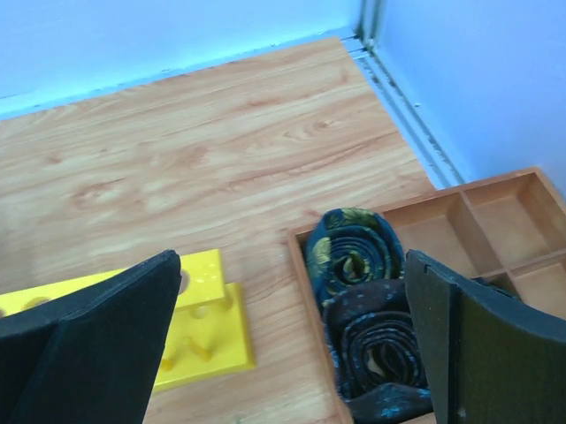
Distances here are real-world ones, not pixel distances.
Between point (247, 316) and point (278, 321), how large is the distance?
2.9cm

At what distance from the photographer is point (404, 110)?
19.23 inches

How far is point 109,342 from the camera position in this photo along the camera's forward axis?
0.323ft

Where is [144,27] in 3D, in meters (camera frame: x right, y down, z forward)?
(-0.170, -0.227, 0.476)

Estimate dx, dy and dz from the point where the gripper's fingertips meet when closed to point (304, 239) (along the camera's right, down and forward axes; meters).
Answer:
(0.016, 0.006, 0.193)

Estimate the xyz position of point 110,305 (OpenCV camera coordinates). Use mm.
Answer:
(-43, 24, 99)

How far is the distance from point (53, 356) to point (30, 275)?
0.371m

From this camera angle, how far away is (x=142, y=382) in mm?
117

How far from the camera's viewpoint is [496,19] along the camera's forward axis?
34.6 cm

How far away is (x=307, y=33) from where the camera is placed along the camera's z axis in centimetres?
55.7

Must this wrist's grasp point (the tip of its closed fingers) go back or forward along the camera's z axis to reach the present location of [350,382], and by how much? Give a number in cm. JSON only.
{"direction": "forward", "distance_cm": 11.8}

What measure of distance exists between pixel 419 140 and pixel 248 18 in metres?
0.279

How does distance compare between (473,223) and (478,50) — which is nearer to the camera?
(473,223)

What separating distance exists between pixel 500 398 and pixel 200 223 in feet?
1.170

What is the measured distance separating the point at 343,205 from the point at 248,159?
122mm

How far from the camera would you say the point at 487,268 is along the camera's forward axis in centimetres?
33.5

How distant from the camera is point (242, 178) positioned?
1.408 ft

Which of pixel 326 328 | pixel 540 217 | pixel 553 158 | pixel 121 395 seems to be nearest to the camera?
pixel 121 395

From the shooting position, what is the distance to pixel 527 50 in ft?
1.069

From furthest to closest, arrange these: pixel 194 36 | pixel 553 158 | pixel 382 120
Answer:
1. pixel 194 36
2. pixel 382 120
3. pixel 553 158

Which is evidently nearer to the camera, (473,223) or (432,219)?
(473,223)

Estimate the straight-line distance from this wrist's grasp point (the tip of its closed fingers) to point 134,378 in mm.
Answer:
66

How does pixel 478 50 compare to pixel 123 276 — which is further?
pixel 478 50

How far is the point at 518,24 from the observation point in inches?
12.76

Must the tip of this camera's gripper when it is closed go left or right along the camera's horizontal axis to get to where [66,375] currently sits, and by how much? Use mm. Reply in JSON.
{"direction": "left", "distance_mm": 49}

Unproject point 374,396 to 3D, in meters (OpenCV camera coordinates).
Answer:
(0.063, 0.126, 0.256)

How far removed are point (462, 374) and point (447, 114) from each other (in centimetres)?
44.4
